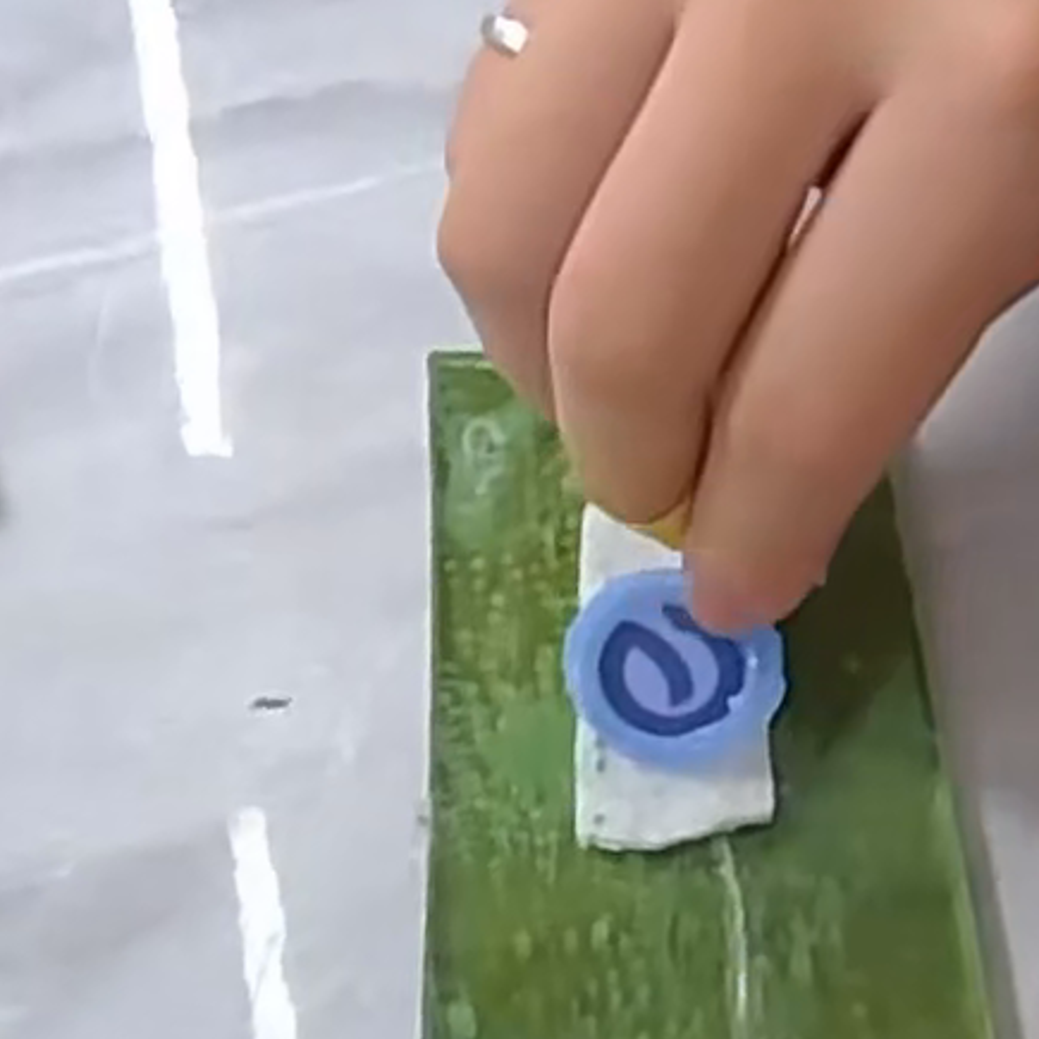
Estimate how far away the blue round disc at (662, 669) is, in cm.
21.5
